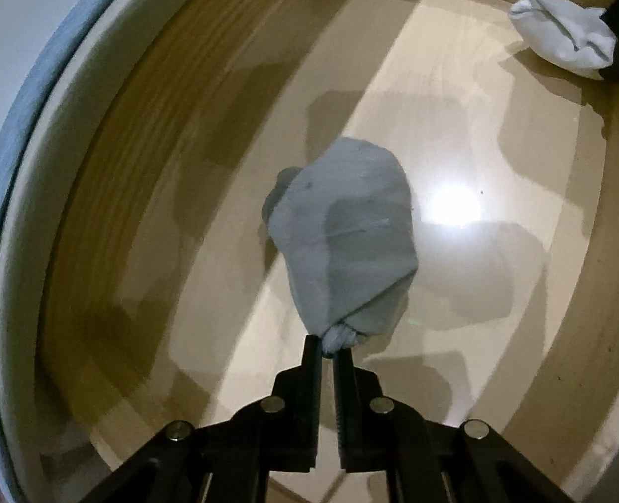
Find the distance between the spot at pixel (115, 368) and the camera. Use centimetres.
20.3 centimeters.

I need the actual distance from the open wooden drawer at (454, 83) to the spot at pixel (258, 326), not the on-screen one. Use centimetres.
18.2 centimeters.

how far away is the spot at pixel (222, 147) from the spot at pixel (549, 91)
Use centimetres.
21.5 centimeters.

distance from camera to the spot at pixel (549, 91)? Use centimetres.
12.3 centimeters.

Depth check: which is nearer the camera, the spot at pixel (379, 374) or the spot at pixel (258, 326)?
The spot at pixel (379, 374).

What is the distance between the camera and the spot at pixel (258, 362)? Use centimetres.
16.4 centimeters.

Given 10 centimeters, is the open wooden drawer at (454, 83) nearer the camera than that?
No.

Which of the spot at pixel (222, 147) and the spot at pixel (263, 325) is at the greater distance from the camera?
The spot at pixel (222, 147).

